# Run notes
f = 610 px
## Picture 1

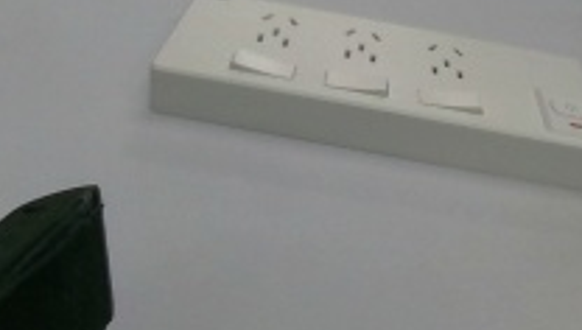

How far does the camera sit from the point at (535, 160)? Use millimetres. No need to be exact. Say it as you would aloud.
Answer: Two hundred seventy-four millimetres.
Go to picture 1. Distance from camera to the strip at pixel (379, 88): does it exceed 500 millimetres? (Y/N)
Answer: N.
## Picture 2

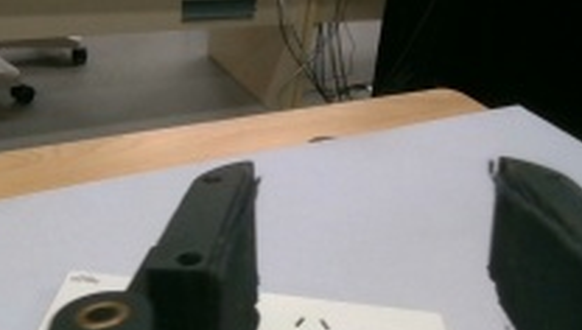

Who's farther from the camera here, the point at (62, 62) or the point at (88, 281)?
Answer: The point at (62, 62).
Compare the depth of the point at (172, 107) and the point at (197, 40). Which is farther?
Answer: The point at (197, 40).
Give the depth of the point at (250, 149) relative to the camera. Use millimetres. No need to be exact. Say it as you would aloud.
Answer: Five hundred seventy-one millimetres.
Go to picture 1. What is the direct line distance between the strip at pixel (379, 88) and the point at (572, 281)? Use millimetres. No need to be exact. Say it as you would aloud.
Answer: One hundred sixteen millimetres.
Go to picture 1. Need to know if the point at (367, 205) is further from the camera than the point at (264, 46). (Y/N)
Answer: N.
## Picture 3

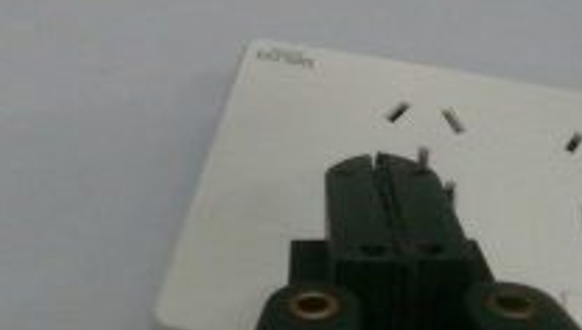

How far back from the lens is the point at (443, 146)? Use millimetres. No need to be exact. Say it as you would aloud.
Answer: One hundred forty-four millimetres.
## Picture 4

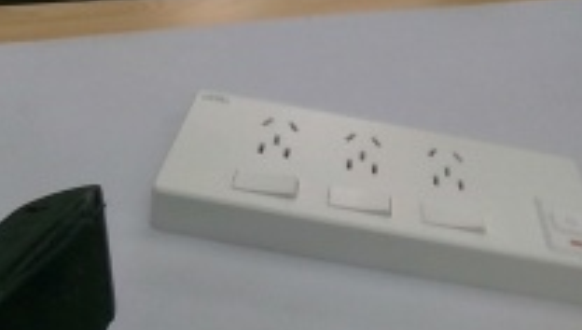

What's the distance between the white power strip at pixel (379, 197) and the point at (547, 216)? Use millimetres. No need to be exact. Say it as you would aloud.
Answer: Eighty-four millimetres.
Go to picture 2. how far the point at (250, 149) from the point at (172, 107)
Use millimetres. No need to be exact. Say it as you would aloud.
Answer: One thousand three hundred ninety-seven millimetres.
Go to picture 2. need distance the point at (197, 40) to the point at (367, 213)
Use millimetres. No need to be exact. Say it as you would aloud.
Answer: Two thousand sixty millimetres.
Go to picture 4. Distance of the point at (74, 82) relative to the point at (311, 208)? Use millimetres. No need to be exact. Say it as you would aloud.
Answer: One hundred eighty-four millimetres.
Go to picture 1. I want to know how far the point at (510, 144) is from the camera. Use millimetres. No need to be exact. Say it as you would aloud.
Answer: Two hundred seventy millimetres.
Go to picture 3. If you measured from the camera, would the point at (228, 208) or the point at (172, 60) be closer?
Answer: The point at (228, 208).
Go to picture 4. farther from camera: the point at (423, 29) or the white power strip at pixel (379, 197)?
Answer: The point at (423, 29).
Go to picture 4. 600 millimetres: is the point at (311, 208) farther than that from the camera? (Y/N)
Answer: N.
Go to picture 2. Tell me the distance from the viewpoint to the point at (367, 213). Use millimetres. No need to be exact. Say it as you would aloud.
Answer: Four hundred seventy-one millimetres.
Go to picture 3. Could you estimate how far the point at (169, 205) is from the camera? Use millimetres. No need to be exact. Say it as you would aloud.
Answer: One hundred sixty millimetres.
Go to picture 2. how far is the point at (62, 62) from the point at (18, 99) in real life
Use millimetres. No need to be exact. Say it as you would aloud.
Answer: Three hundred twenty-two millimetres.
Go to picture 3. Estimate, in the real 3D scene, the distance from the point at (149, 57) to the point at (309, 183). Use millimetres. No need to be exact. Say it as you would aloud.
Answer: Eighty-seven millimetres.
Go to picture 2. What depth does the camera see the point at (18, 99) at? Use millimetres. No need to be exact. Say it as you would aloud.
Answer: One thousand eight hundred millimetres.
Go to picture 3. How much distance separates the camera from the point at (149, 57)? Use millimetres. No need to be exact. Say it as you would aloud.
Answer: One hundred ninety-six millimetres.
